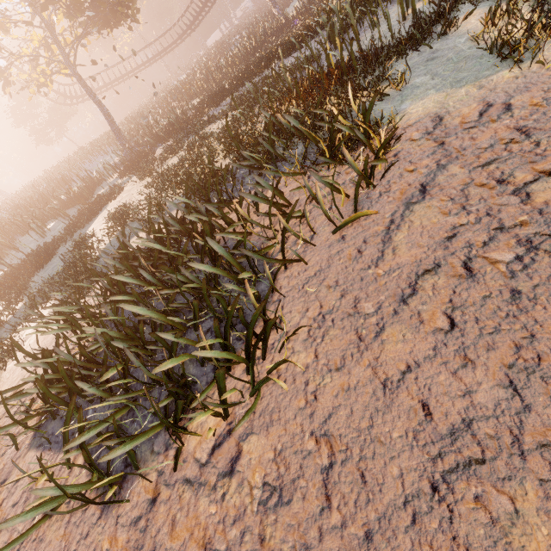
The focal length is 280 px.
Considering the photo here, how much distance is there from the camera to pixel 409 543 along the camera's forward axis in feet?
4.77

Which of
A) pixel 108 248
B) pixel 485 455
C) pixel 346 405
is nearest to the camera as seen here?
pixel 485 455

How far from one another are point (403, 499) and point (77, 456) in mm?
3655

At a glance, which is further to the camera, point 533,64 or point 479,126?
point 533,64

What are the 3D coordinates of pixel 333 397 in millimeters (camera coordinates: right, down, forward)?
(452, 948, 2145)

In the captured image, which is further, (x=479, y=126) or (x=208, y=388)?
(x=479, y=126)

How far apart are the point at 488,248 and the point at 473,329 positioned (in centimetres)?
84

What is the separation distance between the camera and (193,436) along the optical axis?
2.61m

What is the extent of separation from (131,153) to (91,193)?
3.89 m

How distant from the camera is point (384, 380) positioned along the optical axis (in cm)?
204

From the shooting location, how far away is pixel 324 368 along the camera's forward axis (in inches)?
92.1

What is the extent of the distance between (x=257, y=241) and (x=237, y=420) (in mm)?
2582

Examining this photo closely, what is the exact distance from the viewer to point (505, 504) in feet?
4.53

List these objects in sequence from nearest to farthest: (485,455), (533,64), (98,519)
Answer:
(485,455) < (98,519) < (533,64)

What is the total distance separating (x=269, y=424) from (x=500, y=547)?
148cm

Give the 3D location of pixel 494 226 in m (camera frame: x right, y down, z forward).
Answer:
(1.98, -0.44, 2.49)

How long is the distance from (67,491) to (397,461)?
8.93 feet

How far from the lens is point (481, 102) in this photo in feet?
12.6

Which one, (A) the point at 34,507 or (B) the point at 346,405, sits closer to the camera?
(B) the point at 346,405

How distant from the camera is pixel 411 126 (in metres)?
4.22

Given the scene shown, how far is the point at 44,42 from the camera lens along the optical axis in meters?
17.4

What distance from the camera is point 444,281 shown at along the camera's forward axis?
234 centimetres

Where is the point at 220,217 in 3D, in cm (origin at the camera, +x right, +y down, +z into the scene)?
(-99, -106, 500)
